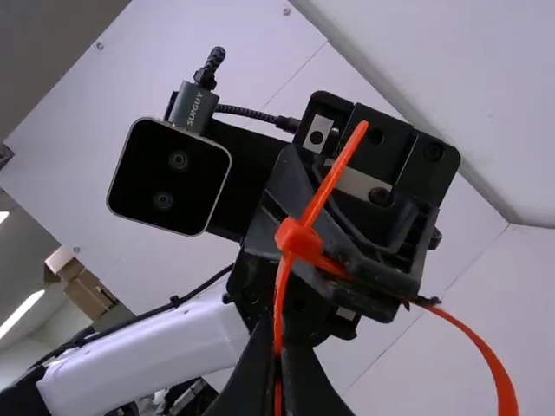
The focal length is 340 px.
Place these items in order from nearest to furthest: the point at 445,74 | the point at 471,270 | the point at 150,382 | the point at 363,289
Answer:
the point at 363,289 < the point at 150,382 < the point at 445,74 < the point at 471,270

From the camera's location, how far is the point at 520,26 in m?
0.43

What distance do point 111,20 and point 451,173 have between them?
0.90m

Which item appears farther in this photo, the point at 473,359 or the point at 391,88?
the point at 391,88

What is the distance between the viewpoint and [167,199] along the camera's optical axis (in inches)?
5.46

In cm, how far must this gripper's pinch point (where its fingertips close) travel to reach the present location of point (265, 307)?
5.1

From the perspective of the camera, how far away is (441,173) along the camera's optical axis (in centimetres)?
13.3

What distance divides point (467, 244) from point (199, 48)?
2.523 ft

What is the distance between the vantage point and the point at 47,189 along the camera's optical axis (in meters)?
0.79

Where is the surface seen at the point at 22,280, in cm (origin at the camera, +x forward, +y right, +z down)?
(304.2, -231.9, 61.9)

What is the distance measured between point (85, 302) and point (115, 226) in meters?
2.27

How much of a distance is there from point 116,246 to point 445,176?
0.80m

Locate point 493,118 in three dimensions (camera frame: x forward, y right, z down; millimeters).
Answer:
(597, 382, -166)

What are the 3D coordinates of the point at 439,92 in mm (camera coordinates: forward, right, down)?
(662, 315, -235)

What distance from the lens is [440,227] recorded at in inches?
31.12

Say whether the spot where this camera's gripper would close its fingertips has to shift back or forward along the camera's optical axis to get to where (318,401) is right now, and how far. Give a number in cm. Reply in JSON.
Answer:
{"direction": "back", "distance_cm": 4.0}

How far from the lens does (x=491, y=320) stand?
618mm

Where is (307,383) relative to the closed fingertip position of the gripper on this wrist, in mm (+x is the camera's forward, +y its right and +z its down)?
(-35, 4, -4)

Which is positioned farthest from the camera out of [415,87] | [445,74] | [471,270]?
[471,270]

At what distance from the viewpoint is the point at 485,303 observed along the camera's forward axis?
2.166 feet

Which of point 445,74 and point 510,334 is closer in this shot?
point 510,334

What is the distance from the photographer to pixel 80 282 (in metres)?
2.63

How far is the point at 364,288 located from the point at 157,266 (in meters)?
0.79

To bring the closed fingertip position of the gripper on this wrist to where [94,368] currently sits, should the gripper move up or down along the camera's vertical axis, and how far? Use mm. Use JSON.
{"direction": "down", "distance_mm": 86}

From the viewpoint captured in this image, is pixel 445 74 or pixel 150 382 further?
pixel 445 74

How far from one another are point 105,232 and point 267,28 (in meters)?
0.60

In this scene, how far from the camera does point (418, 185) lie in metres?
0.13
